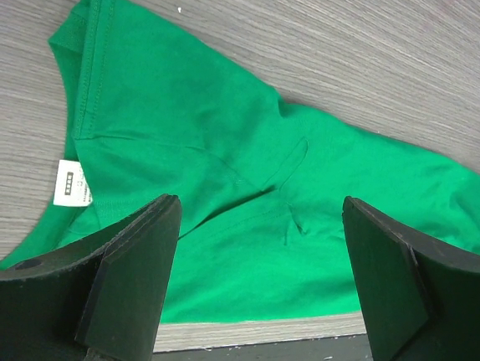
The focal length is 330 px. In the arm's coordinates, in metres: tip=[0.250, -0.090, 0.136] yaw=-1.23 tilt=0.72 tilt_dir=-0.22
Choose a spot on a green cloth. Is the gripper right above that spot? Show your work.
Green cloth: pixel (170, 118)
Where the gripper would land: (200, 149)
Offset right in the picture ≈ -0.020 m
Offset up in the picture ≈ 0.025 m
Picture right, in the arm's axes = (cos(yaw), sin(yaw)) = (cos(-1.23), sin(-1.23)) = (0.334, -0.942)
Picture up, in the arm's axes = (-sin(yaw), cos(yaw)) = (0.942, 0.334)
Move = offset right × picture right + offset up × picture up = -0.020 × (0.334, -0.942) + 0.025 × (0.942, 0.334) = (0.017, 0.027) m
Goal = tip + move = (0.250, -0.090) + (0.017, 0.027) = (0.267, -0.063) m
Distance to move = √(0.017² + 0.027²) = 0.032 m
Lined up (within 0.02 m)? 0.032 ≥ 0.02, so no
